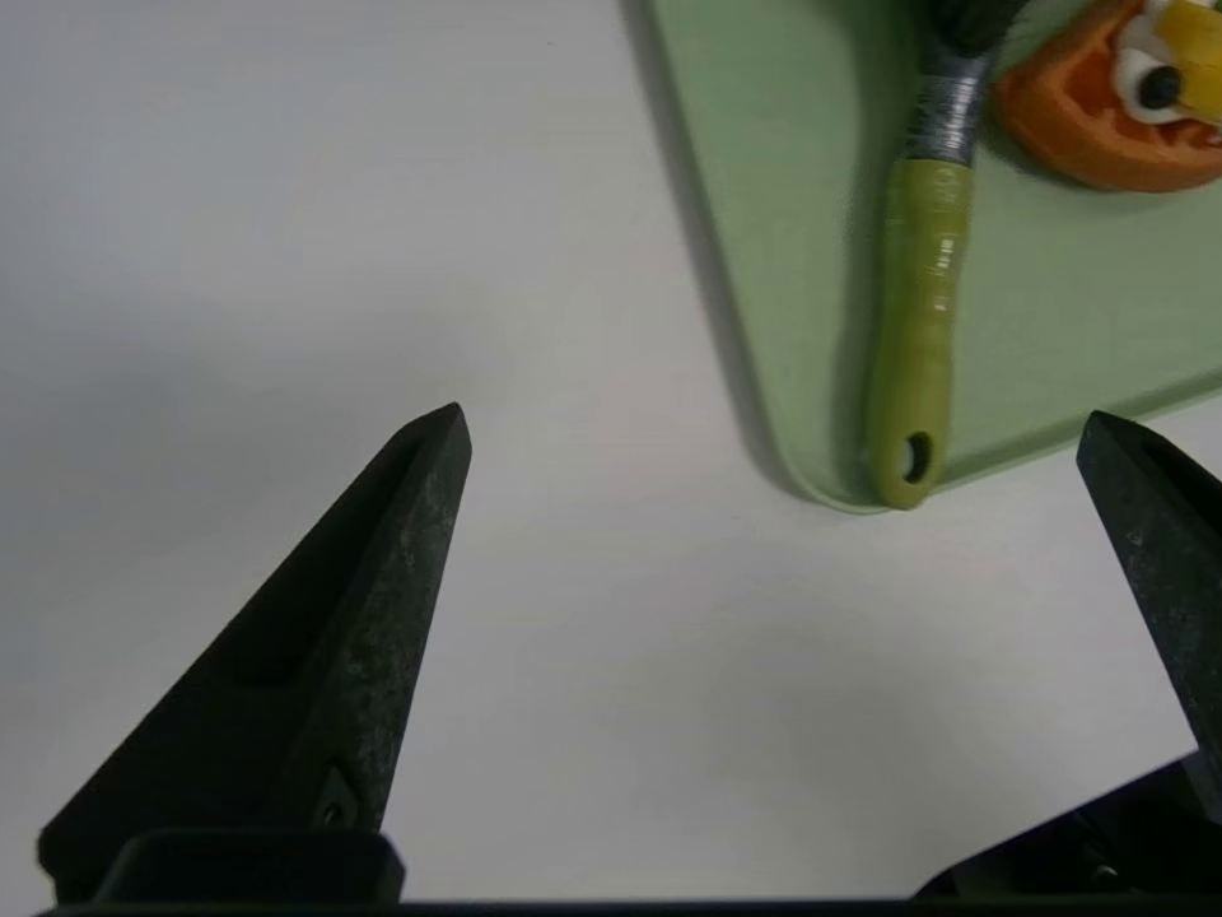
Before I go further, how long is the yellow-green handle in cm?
about 11.4 centimeters
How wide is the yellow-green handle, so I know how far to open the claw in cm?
about 2.3 centimeters
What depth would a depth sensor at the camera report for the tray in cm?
about 31.6 centimeters
